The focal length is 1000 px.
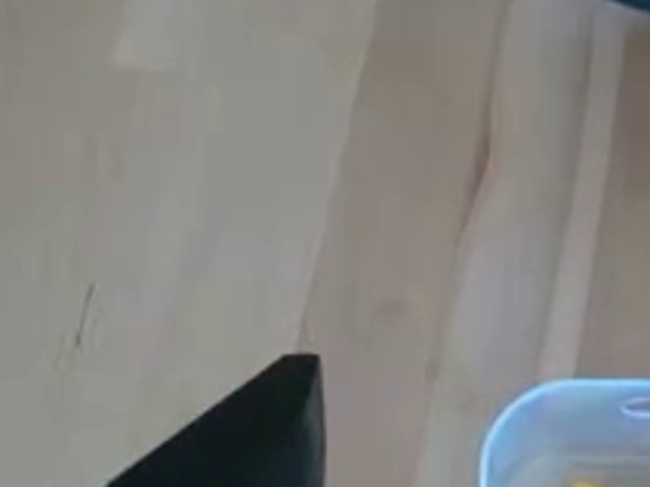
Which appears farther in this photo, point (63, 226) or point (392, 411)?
point (63, 226)

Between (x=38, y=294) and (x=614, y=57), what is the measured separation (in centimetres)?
22.4

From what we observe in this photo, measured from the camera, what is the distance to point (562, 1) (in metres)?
0.375

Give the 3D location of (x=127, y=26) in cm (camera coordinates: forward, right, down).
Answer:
(39.0, -7.4, -8.2)

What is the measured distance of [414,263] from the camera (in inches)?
13.69

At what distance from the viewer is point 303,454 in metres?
0.091

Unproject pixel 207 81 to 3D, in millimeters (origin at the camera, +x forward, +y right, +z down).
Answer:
(379, -42, -60)

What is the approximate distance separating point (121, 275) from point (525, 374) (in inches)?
5.63

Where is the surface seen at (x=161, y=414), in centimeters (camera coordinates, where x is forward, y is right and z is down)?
(34.0, -5.3, 5.7)

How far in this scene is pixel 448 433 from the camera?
0.328 metres

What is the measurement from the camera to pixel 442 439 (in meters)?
0.327

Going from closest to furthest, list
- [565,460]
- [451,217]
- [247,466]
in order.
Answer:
[247,466] < [565,460] < [451,217]

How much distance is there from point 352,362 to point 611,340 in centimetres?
8.8

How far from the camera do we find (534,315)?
0.338 m

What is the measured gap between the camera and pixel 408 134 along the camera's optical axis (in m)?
0.364

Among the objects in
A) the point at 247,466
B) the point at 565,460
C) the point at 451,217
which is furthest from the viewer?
the point at 451,217

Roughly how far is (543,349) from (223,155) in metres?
0.133

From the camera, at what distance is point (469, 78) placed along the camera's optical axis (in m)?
0.369

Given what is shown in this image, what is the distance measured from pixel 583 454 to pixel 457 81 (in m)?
0.141

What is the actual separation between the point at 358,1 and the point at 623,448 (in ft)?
0.625

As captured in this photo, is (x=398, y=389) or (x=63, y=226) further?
(x=63, y=226)

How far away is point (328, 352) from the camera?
0.341 meters

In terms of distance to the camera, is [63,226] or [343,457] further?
[63,226]
